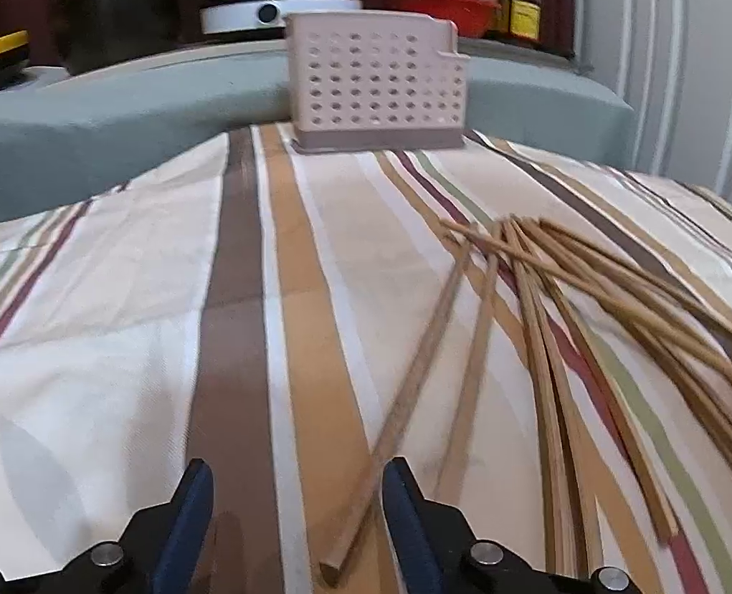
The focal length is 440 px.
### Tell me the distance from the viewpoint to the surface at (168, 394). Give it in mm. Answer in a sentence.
That's 158 mm.

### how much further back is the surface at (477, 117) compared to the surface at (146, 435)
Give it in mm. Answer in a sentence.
It's 439 mm farther away.

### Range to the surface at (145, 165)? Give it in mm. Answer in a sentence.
The depth is 491 mm.

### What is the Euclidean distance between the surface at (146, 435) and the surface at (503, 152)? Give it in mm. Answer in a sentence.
I'd say 479 mm.

